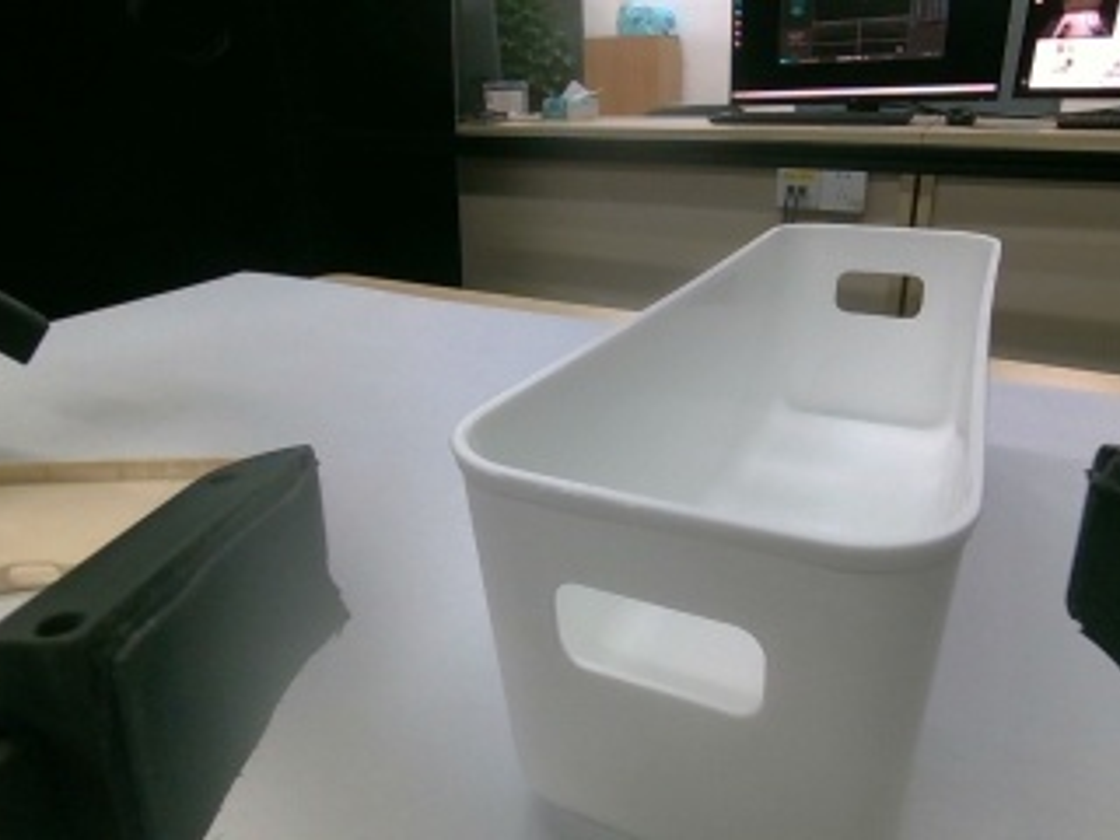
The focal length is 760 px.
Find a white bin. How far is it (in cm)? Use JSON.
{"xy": [726, 474], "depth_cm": 32.4}
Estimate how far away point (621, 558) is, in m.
0.135
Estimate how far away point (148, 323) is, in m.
0.574
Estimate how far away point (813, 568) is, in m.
0.119
